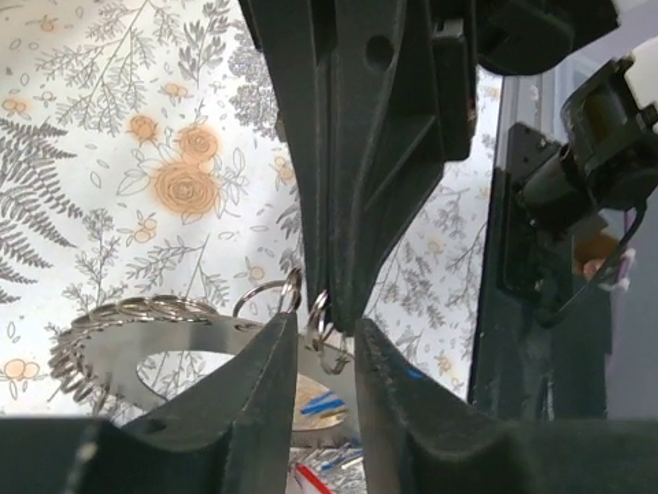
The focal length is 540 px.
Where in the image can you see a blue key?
(325, 408)

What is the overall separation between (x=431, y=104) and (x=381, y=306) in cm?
22.3

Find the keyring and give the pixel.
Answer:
[169, 339]

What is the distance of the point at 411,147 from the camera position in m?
0.178

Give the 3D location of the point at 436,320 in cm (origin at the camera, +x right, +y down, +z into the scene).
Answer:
(7.9, 5.4, 39.6)

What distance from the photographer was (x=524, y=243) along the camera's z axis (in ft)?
1.507

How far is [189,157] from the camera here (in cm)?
38.5

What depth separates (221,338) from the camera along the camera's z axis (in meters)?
0.178

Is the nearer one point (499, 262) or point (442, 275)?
point (442, 275)

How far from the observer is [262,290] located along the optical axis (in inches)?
13.93

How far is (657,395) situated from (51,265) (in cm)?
47.2

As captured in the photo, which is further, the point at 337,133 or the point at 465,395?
the point at 465,395

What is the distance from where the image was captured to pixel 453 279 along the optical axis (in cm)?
42.0

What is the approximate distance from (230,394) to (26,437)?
57 millimetres

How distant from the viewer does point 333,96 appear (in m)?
0.156

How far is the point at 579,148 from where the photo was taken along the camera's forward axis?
401 millimetres

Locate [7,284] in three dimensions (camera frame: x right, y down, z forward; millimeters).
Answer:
(-181, 21, 299)

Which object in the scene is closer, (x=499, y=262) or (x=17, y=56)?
(x=17, y=56)

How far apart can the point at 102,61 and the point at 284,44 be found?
0.973 feet
